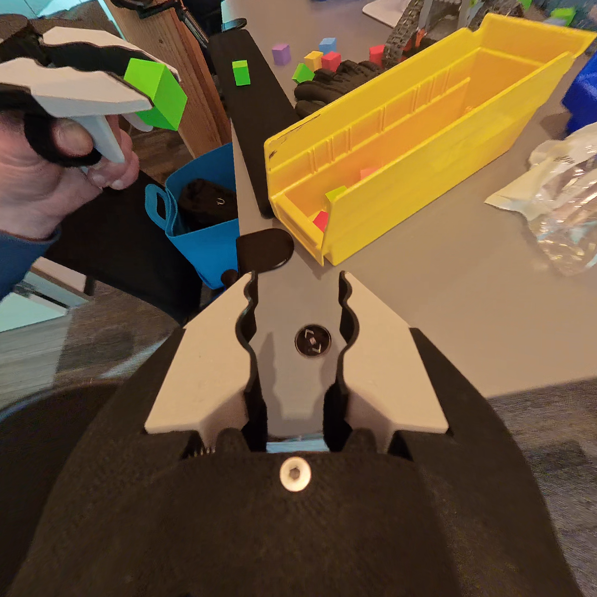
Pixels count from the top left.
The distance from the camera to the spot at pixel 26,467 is 14.0 cm.
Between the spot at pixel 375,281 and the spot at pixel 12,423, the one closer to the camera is the spot at pixel 12,423.
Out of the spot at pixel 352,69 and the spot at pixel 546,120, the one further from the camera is the spot at pixel 352,69.
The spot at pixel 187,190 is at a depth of 80.7 cm.
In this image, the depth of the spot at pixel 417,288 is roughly 25.1 cm.
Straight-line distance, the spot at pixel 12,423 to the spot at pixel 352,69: 57.6 cm.
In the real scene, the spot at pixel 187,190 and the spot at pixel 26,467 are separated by 82.1 cm, point to point.
